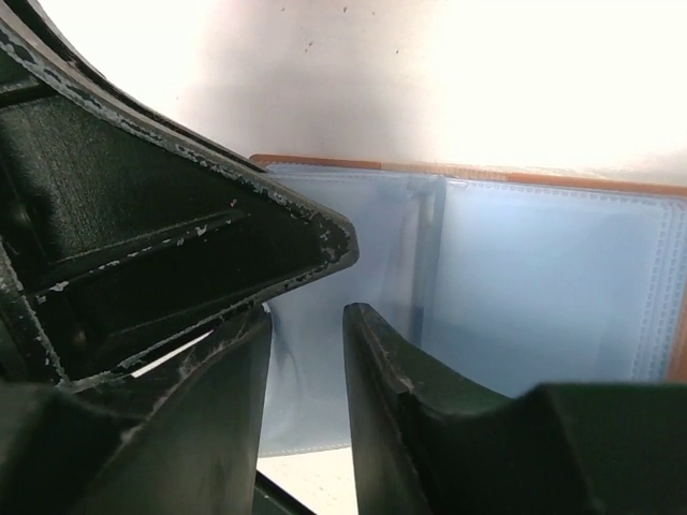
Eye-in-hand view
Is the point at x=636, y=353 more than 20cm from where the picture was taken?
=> No.
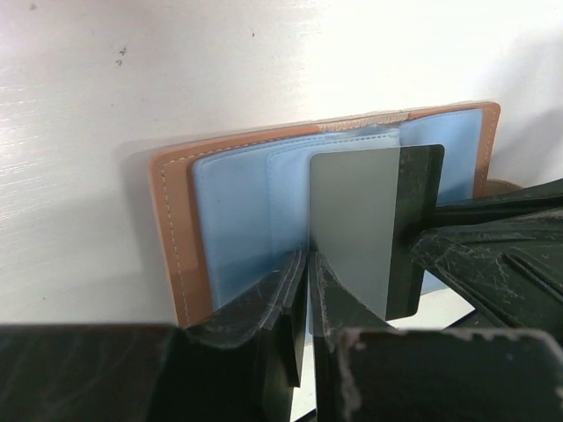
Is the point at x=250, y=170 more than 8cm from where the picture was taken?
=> Yes.
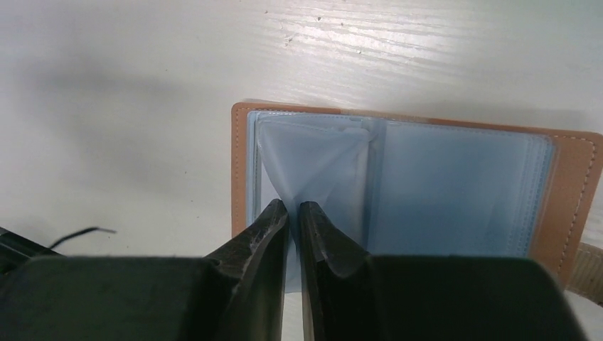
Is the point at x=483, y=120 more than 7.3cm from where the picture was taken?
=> Yes.
